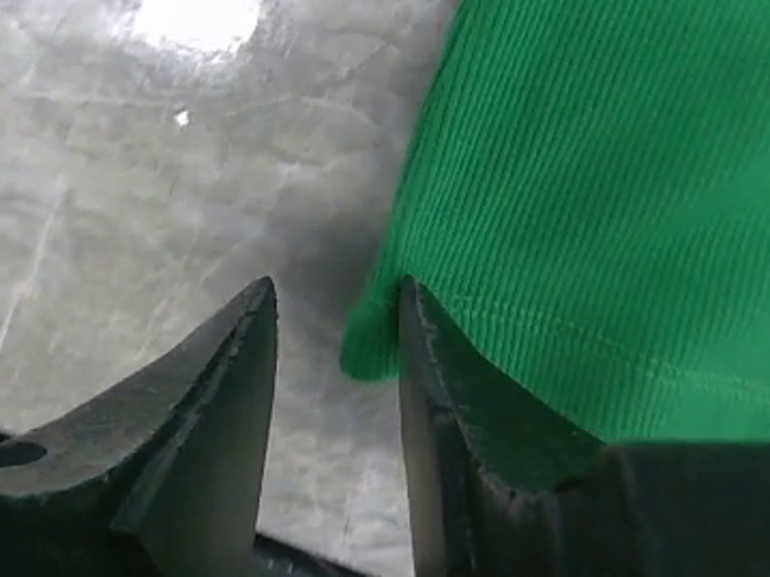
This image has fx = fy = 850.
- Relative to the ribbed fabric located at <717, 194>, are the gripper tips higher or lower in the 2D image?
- lower
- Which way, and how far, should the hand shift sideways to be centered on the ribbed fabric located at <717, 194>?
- right 6.5 cm
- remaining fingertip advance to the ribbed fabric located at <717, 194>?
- about 1.1 cm
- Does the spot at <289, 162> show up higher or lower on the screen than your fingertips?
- higher
